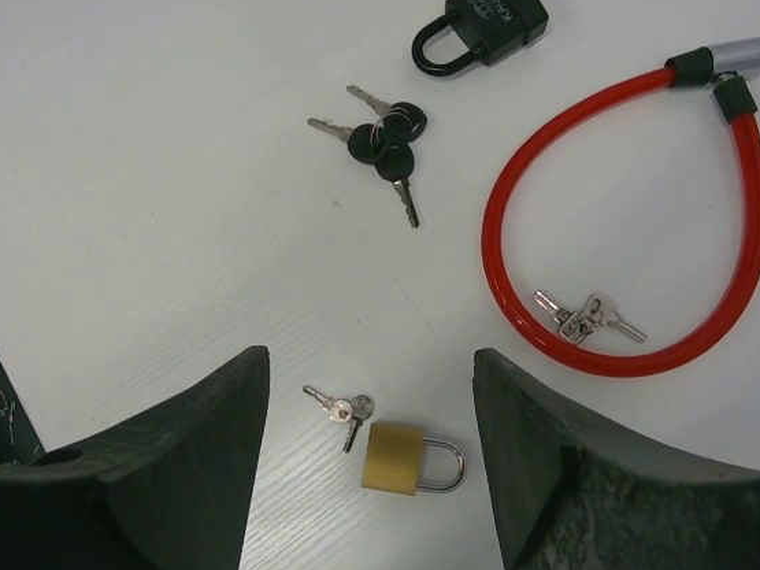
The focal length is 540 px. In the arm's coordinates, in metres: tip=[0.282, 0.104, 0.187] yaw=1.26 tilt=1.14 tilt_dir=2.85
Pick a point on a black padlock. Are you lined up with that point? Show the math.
Black padlock: pixel (497, 14)
Spot straight below the gripper: (388, 405)
Error right in the image ~ 0.075 m
Error up in the image ~ 0.251 m
Image right, in the arm's axes = (cos(yaw), sin(yaw)) = (cos(1.26), sin(1.26)) = (0.306, 0.952)
Image up, in the arm's axes = (-sin(yaw), cos(yaw)) = (-0.952, 0.306)
Move = error right * image right + error up * image up = 0.075 * (0.306, 0.952) + 0.251 * (-0.952, 0.306) = (-0.216, 0.148) m
New position = tip + move = (0.282, 0.104) + (-0.216, 0.148) = (0.066, 0.252) m
Length of the move = sqrt((-0.216)**2 + 0.148**2) = 0.262 m
Lined up (within 0.02 m)? 0.262 >= 0.02, so no
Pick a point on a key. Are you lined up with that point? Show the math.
Key: pixel (403, 118)
Spot straight below the gripper: (388, 405)
Error right in the image ~ 0.011 m
Error up in the image ~ 0.184 m
Image right, in the arm's axes = (cos(yaw), sin(yaw)) = (cos(1.26), sin(1.26)) = (0.306, 0.952)
Image up, in the arm's axes = (-sin(yaw), cos(yaw)) = (-0.952, 0.306)
Move = error right * image right + error up * image up = 0.011 * (0.306, 0.952) + 0.184 * (-0.952, 0.306) = (-0.172, 0.067) m
New position = tip + move = (0.282, 0.104) + (-0.172, 0.067) = (0.110, 0.171) m
Length of the move = sqrt((-0.172)**2 + 0.067**2) = 0.185 m
Lined up (within 0.02 m)? 0.185 >= 0.02, so no
